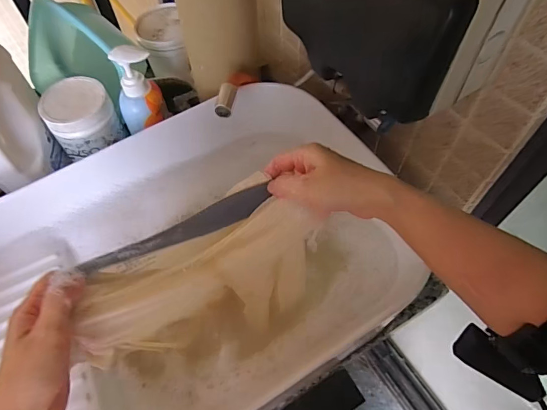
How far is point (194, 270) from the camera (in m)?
0.370
